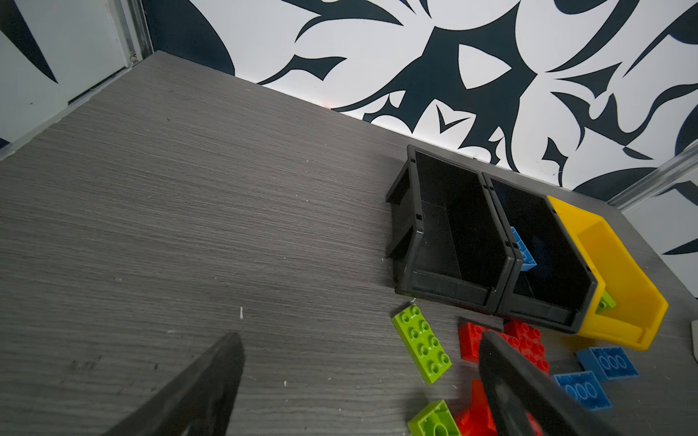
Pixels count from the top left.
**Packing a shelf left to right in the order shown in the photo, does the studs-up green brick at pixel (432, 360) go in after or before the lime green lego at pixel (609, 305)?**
before

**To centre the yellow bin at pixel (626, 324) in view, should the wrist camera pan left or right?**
right

